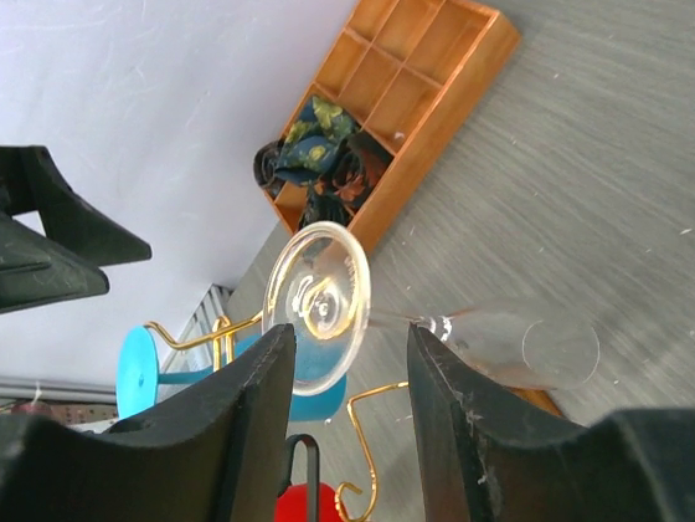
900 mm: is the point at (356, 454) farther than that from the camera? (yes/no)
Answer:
No.
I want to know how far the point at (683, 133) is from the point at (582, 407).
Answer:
Just about 228 mm.
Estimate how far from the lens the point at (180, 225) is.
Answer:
About 790 mm.
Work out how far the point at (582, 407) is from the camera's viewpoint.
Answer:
Depth: 377 mm.
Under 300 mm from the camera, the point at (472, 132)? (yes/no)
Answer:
No.
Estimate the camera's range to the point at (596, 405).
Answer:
Roughly 370 mm from the viewpoint.
